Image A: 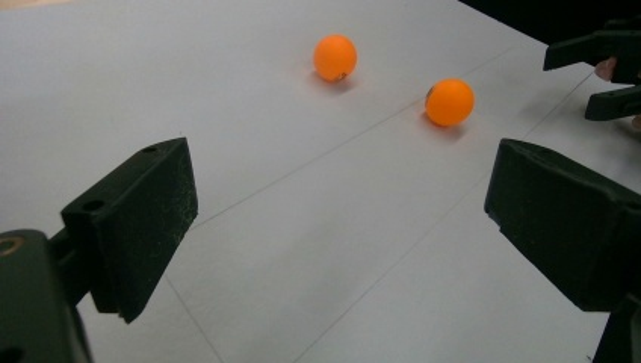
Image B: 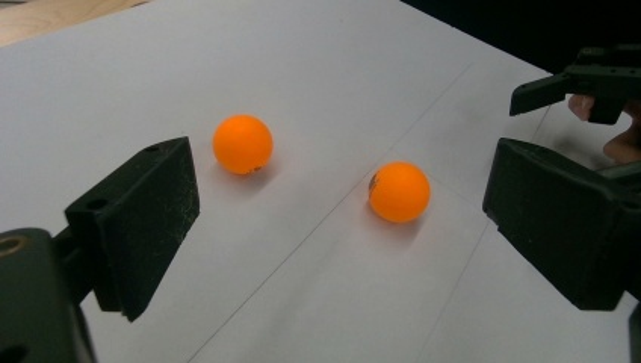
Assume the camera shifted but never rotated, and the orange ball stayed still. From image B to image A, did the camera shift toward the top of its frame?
no
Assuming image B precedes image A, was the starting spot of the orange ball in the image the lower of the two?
yes
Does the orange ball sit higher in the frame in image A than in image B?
yes
